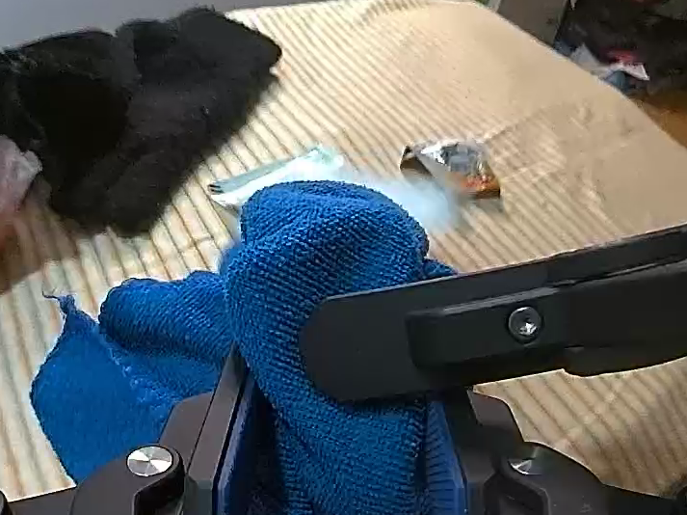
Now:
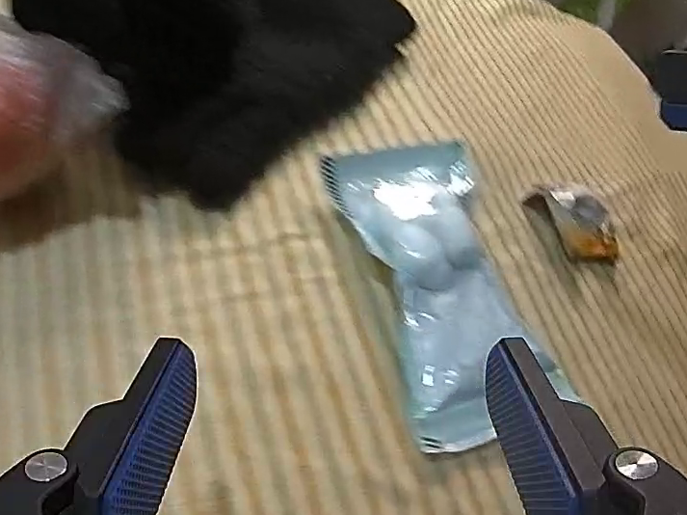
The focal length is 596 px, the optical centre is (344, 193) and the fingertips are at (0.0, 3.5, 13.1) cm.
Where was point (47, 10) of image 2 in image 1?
out of view
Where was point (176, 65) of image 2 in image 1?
[77, 132]
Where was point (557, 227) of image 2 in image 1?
[434, 177]
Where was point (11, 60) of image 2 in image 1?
out of view
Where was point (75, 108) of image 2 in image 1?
[10, 181]
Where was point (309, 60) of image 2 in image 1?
[188, 101]
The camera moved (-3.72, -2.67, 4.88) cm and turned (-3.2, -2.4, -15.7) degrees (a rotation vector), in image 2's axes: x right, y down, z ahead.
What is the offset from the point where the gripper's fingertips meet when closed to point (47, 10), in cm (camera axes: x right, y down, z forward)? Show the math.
In image 1: out of view, so can't triangulate
Depth by eye ~ 18.2 cm
Right of the camera ~ -10.3 cm
Down from the camera ~ -6.4 cm
Offset = (right, down, depth) - fingertips = (-10.3, -6.4, 18.2) - (0.0, 3.5, 13.1) = (-10.3, -9.9, 5.1) cm
If I closed now, would that point be between the fingertips? no
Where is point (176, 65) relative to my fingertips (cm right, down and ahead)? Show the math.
In image 1: (77, 132)
Lens distortion: too large to triangulate
Depth by eye ~ 20.8 cm
Right of the camera ~ -6.1 cm
Down from the camera ~ -4.7 cm
Offset = (right, down, depth) - fingertips = (-6.1, -4.7, 20.8) - (0.0, 3.5, 13.1) = (-6.1, -8.2, 7.7) cm
If I closed now, would that point be between the fingertips? no
